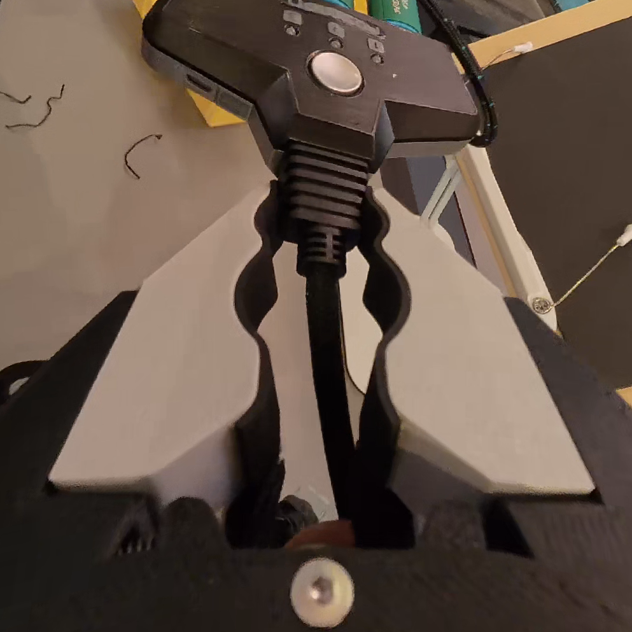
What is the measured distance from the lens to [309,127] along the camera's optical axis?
12.2 cm

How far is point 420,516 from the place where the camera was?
0.260ft

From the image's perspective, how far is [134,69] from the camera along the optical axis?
48.9cm

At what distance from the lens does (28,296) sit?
36.1 centimetres

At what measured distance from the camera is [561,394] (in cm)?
7.7

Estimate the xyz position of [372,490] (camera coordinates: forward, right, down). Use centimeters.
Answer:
(10.1, 1.0, 3.1)

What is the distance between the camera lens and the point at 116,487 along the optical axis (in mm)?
67

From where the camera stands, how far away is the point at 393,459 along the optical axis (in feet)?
0.25

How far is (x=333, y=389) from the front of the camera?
0.12 m

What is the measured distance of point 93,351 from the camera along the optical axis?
83 millimetres
